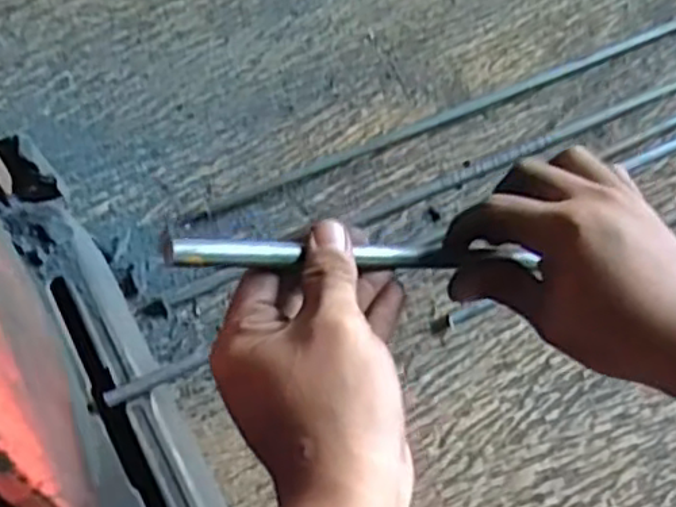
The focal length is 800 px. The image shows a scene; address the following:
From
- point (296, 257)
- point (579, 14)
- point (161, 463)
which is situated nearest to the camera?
point (296, 257)

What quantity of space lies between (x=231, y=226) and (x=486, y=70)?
0.316 m

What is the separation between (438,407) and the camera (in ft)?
2.206

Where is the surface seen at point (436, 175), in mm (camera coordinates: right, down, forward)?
(96, -77, 782)

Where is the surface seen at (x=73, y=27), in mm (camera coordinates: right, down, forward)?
(-299, -255, 910)

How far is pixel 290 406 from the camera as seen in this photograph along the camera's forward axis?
0.305 m

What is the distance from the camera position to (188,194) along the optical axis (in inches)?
31.03

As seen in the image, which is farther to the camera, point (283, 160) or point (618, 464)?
point (283, 160)

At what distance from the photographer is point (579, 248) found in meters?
0.347

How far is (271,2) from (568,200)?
63.9cm

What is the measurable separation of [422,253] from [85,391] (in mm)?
350

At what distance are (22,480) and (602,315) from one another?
242 mm

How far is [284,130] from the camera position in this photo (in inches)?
32.44

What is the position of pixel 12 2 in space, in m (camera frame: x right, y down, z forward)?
(-0.376, -0.291, 0.930)

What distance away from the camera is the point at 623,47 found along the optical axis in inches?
33.39

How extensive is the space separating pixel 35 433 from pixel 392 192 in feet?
1.704

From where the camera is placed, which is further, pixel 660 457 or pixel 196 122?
pixel 196 122

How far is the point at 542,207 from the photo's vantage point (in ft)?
1.172

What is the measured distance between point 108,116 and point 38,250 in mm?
217

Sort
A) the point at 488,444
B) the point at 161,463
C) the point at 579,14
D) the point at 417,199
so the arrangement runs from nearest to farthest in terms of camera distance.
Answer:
1. the point at 161,463
2. the point at 488,444
3. the point at 417,199
4. the point at 579,14

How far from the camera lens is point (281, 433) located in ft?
1.006

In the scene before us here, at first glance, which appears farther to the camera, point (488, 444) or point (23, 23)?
point (23, 23)

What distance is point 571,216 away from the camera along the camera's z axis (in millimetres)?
351
